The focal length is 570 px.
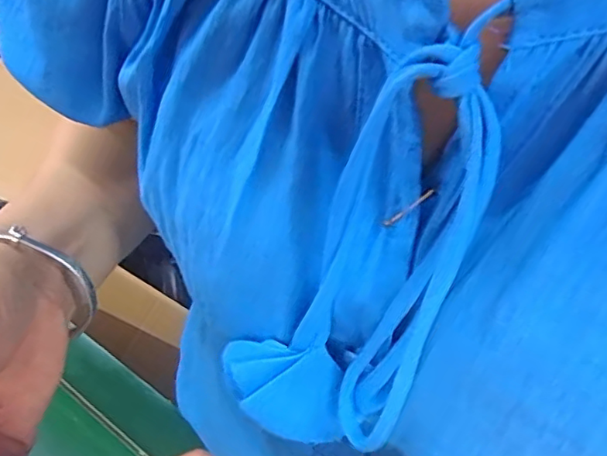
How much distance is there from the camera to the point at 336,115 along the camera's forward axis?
177 millimetres

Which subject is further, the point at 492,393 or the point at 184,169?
the point at 184,169

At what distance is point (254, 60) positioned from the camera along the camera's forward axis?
0.174 m

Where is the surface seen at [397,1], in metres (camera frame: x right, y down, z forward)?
(0.022, -0.056, 0.153)

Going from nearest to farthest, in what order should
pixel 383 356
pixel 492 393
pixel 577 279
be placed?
pixel 577 279 < pixel 492 393 < pixel 383 356

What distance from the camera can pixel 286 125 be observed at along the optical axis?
0.574 feet

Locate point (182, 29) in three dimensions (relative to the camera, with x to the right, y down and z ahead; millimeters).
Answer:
(-39, -62, 181)

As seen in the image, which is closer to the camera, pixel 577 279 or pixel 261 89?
pixel 577 279

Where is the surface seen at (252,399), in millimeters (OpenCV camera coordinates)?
(-19, 63, 206)

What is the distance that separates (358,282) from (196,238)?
0.201ft

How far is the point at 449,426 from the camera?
0.189 m

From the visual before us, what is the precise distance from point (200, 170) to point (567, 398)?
126mm

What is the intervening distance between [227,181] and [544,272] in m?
0.095

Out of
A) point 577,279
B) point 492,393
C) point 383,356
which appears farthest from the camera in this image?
point 383,356

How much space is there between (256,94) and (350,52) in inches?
1.16

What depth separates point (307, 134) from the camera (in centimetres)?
17.5

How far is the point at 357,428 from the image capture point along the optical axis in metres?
0.197

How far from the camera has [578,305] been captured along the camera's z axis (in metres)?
0.151

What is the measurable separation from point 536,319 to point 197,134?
11.4 centimetres

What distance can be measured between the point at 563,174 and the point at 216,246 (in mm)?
107

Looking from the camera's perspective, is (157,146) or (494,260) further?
(157,146)

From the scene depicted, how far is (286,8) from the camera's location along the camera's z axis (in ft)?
0.549

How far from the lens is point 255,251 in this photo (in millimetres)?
192
